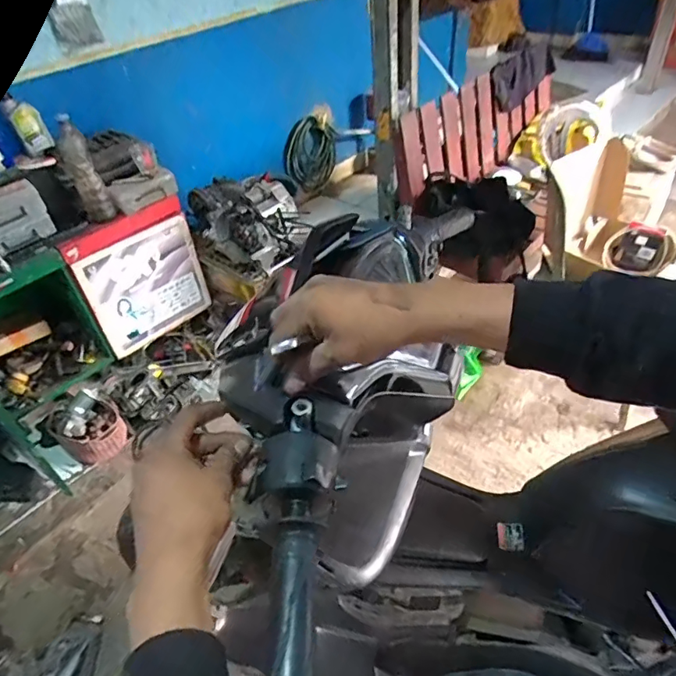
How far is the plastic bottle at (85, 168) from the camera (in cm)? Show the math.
Opposite edges: (56, 115), (105, 222)
Actual span ≈ 33.4 cm
Apparent span = √((105 − 56)² + (222 − 115)²) = 118 px
Focal length ≈ 510 px
Depth = focal length × actual span ÷ apparent span = 510 × 33.4 ÷ 118 = 144.4 cm
